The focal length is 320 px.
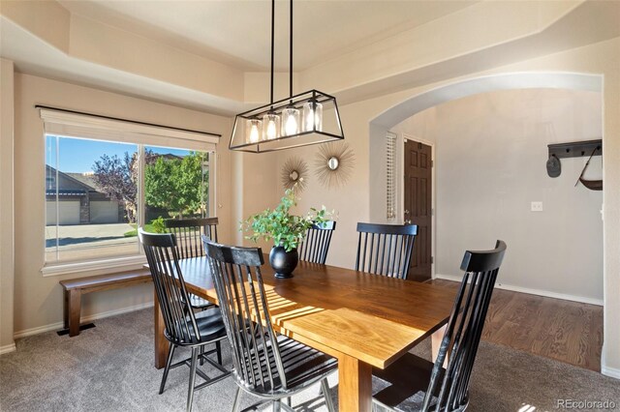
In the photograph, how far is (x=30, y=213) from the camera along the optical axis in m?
2.95

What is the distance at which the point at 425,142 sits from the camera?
499 centimetres

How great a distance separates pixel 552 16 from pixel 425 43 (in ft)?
2.90

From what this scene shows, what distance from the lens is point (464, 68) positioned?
2.74 metres

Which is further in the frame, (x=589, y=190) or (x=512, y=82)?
(x=589, y=190)

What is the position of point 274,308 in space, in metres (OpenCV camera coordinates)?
(-0.17, 0.48, 1.51)

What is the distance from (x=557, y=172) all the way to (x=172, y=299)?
4.58 meters

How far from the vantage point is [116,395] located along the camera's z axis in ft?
6.74

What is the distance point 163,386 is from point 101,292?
1.84m

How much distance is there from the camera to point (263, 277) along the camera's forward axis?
2.10m

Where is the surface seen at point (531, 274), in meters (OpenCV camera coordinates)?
(2.93, 0.90, 4.27)

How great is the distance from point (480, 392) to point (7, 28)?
3.95m

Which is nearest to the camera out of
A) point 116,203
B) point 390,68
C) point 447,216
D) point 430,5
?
point 430,5

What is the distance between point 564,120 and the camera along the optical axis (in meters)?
4.01

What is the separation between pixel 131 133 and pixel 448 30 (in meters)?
3.27

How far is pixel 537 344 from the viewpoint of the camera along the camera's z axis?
276 centimetres

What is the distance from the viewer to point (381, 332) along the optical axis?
1.23 metres

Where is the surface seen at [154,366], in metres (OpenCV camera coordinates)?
(-1.16, 1.19, 2.39)

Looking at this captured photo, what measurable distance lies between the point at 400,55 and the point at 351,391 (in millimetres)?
2731

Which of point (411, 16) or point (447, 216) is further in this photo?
point (447, 216)

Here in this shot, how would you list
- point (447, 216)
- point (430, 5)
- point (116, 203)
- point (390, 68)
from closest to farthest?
point (430, 5), point (390, 68), point (116, 203), point (447, 216)

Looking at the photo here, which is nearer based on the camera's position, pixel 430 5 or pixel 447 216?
pixel 430 5

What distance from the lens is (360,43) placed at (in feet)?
10.0
